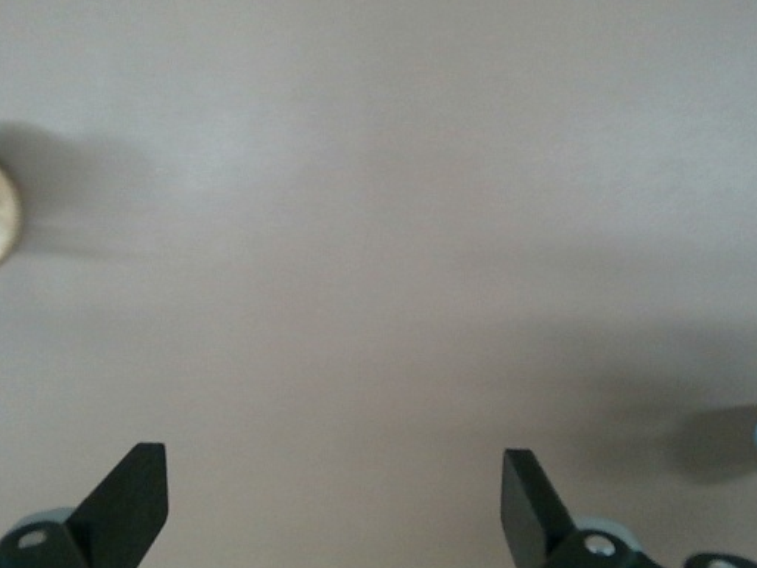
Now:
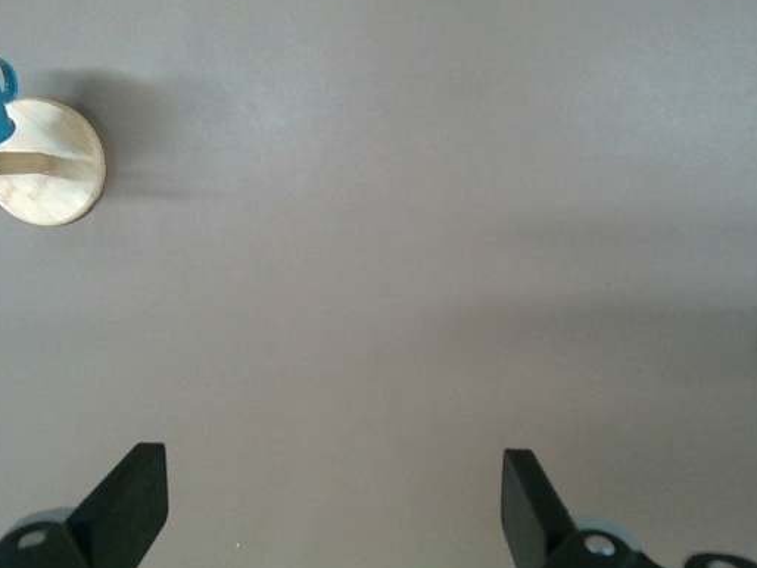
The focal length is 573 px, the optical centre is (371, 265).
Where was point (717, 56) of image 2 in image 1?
[645, 145]
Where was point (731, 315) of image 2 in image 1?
[655, 404]
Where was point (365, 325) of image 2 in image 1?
[282, 397]
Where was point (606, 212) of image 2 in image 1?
[531, 294]
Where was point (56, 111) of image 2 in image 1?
out of view
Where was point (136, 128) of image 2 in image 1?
[53, 183]
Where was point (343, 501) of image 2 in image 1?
out of view
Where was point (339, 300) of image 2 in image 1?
[256, 370]
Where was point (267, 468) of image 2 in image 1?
[174, 540]
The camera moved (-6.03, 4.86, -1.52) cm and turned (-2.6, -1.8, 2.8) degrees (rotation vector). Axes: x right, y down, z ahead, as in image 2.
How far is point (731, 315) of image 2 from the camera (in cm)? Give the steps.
In image 1: (655, 404)
Lens distortion: small
Without the rotation = (655, 404) rotated by (2.6, 1.8, -2.8) degrees = (681, 364)
Parallax in x = 681 - 731 = -50 px
Pixels from centre = 681 - 371 = 310 px
Depth = (focal length * move right - pixels from centre * move ahead) / parallax = (573 * (-6.03) - 310 * (-1.52)) / (-50) = (-3455.19 - (-471.2)) / (-50) = -2983.99 / (-50) = 59.7 cm
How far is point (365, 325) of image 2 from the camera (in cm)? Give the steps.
In image 1: (282, 397)
Lens distortion: small
Without the rotation = (282, 397) rotated by (2.6, 1.8, -2.8) degrees = (307, 373)
Parallax in x = 307 - 365 = -58 px
Pixels from centre = 307 - 371 = -64 px
Depth = (focal length * move right - pixels from centre * move ahead) / parallax = (573 * (-6.03) - (-64) * (-1.52)) / (-58) = (-3455.19 - 97.28) / (-58) = -3552.47 / (-58) = 61.2 cm
